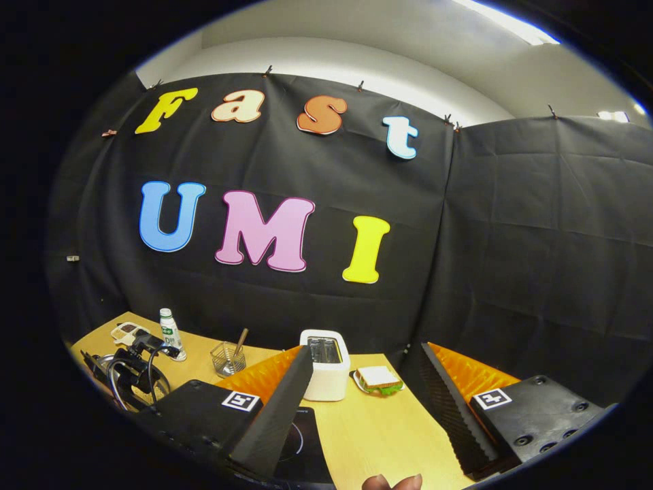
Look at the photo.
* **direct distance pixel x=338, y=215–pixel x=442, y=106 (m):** 1.40
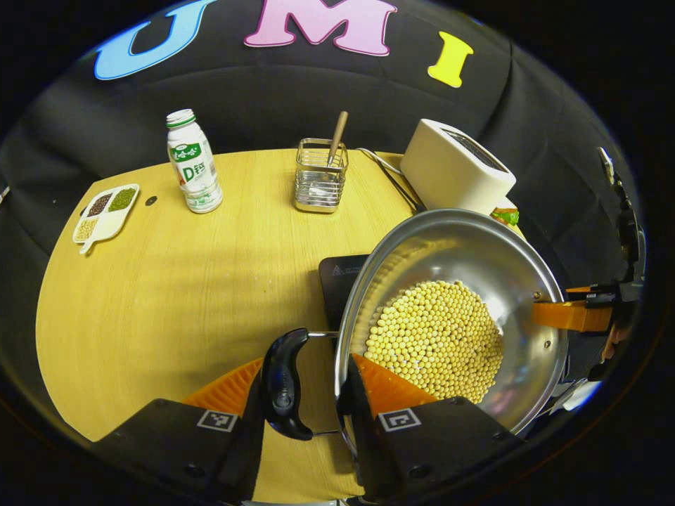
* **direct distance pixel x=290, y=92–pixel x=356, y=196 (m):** 0.33
